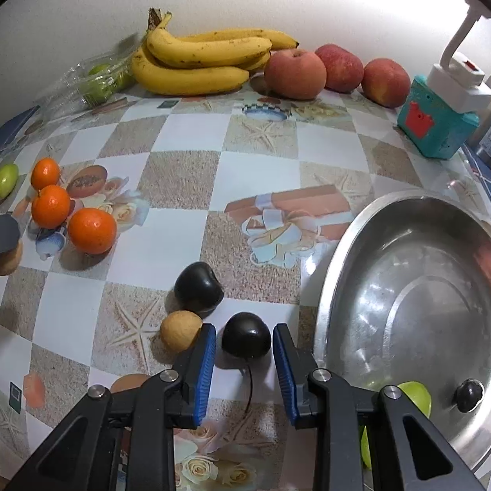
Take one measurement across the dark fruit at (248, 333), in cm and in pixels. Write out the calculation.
Actual size ~ 2.4 cm
Edge pixels: (241, 357), (254, 314)
Size in the image = sqrt((254 - 241)**2 + (357 - 314)**2) = 45 px
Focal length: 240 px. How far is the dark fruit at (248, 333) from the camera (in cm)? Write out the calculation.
Distance from the camera = focal length * actual size / size in the image = 240 * 2.4 / 45 = 12.8 cm
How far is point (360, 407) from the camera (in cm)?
6.4
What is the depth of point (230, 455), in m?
0.111
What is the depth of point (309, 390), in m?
0.074
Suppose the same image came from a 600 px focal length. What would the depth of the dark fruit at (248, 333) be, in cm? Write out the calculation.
Distance from the camera = focal length * actual size / size in the image = 600 * 2.4 / 45 = 32.0 cm
